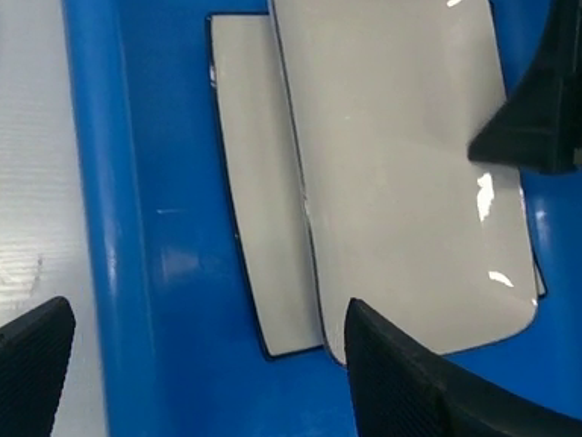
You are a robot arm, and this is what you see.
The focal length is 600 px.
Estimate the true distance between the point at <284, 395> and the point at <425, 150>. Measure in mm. 177
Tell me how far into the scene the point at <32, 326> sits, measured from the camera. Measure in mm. 120
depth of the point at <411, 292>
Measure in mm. 367
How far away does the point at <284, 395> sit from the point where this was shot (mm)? 377
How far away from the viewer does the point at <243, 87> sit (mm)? 372
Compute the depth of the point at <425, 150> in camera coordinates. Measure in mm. 382
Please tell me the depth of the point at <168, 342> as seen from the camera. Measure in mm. 353
